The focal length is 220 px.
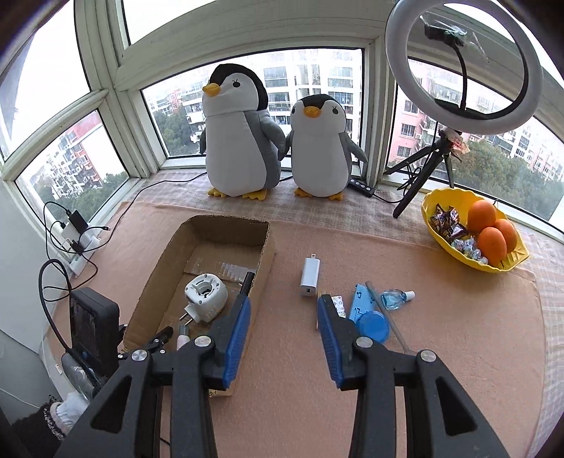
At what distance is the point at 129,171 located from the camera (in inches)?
23.85

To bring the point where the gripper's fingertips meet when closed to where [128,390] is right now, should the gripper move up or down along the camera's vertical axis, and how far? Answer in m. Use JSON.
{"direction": "down", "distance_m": 0.016}

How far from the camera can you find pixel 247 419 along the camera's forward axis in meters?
0.213

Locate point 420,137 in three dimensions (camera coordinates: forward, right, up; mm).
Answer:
(372, 308, 239)

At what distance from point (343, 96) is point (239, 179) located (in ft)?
0.970

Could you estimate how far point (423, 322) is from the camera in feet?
0.867

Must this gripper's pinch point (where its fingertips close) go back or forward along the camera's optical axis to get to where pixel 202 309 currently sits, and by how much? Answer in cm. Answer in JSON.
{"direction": "forward", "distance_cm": 14.5}

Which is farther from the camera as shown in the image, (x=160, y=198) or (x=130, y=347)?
(x=160, y=198)

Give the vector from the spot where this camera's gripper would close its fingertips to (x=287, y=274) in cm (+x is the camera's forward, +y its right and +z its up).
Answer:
(22.0, 0.7, -1.2)

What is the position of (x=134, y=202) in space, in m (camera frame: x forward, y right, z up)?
(0.558, -0.465, 0.131)

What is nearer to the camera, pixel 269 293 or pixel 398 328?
pixel 398 328

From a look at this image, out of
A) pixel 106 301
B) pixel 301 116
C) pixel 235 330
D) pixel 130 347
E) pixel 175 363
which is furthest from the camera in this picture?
pixel 301 116

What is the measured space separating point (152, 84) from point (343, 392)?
0.828 meters

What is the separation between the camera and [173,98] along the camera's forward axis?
1.558 feet

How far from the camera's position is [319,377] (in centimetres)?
24.3

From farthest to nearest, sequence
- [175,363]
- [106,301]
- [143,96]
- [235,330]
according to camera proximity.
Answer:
1. [143,96]
2. [106,301]
3. [235,330]
4. [175,363]

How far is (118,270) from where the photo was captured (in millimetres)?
396

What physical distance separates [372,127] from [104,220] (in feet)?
2.571

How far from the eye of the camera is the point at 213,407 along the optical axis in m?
0.224

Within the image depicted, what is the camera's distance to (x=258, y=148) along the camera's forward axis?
0.409m

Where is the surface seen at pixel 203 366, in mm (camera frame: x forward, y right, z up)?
(68, -30, -45)

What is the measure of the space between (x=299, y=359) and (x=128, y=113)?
0.787 meters

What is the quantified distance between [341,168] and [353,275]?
0.677 ft

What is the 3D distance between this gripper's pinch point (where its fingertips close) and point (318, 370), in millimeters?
182

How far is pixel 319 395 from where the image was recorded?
228 mm

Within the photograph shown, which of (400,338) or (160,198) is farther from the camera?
(160,198)
